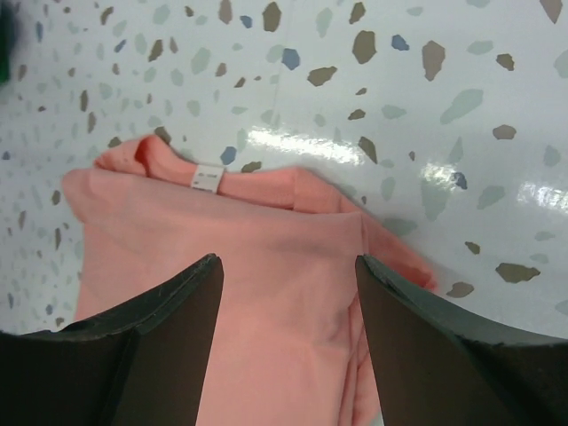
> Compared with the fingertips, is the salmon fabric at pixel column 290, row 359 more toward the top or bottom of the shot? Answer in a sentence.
The salmon fabric at pixel column 290, row 359 is nearer the bottom of the shot than the fingertips.
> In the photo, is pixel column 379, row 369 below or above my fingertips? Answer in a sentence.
Pixel column 379, row 369 appears below the fingertips in the photo.
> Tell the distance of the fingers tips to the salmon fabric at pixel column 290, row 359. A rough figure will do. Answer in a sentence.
The gap is 11 cm.
